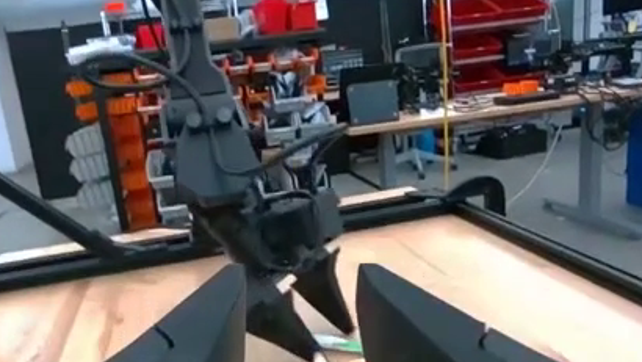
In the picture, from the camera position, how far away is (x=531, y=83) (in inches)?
113.84

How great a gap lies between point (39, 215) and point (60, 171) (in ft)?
13.927

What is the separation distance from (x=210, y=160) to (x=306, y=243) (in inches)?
4.21

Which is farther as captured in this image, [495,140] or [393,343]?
[495,140]

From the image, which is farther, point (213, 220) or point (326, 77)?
point (326, 77)

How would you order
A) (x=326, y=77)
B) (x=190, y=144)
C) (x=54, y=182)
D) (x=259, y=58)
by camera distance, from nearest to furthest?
(x=190, y=144) → (x=259, y=58) → (x=326, y=77) → (x=54, y=182)

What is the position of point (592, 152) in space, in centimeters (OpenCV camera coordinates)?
(145.0, -14.9, 296.1)

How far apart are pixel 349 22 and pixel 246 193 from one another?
5.012 metres

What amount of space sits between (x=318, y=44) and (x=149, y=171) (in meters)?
0.982

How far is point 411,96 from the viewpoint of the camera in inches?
106.75

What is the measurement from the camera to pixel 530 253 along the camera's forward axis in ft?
2.069

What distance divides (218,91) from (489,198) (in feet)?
1.697

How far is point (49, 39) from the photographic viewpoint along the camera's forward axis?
4211 mm

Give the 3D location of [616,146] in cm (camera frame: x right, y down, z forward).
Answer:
(170.5, -19.8, 322.1)

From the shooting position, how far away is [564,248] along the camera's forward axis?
0.604 meters

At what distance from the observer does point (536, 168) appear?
4.116 m

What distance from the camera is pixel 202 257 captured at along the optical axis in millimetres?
703

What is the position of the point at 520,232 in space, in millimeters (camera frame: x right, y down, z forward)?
(244, 65, 666)

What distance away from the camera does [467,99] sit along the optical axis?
110.37 inches

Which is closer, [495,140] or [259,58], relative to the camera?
[259,58]

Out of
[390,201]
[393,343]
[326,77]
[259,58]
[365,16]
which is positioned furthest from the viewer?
[365,16]

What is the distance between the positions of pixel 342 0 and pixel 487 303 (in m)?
4.944

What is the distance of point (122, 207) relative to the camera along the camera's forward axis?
2.639m
